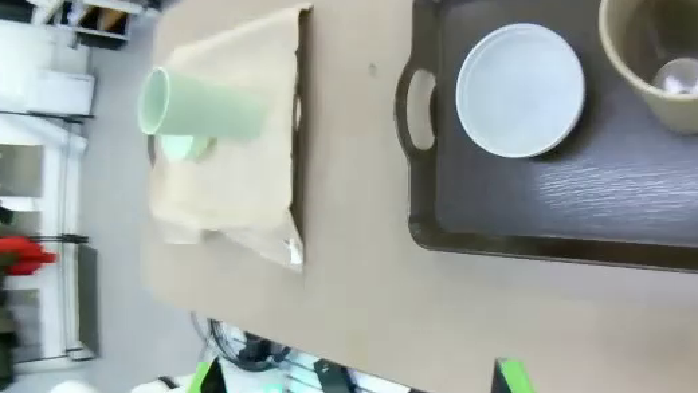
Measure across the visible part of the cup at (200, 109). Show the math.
Actual size ≈ 7.4 cm
Endpoints: (198, 139), (203, 81)
Size in the image = √((203 − 198)² + (139 − 81)²) = 58 px
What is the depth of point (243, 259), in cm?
70.7
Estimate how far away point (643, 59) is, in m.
0.30
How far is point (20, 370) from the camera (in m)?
3.26
